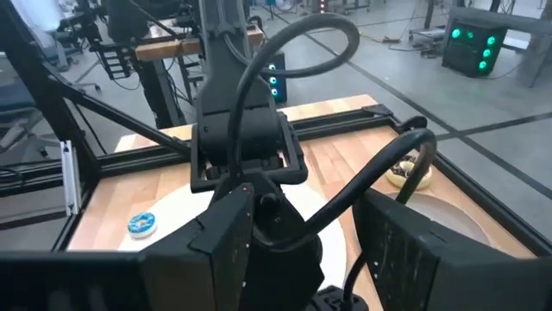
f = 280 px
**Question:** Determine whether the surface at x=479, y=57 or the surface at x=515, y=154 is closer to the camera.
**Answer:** the surface at x=515, y=154

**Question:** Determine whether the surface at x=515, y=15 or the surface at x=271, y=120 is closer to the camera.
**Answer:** the surface at x=271, y=120

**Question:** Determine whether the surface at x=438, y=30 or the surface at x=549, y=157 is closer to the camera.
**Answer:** the surface at x=549, y=157

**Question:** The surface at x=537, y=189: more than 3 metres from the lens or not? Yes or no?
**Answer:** no

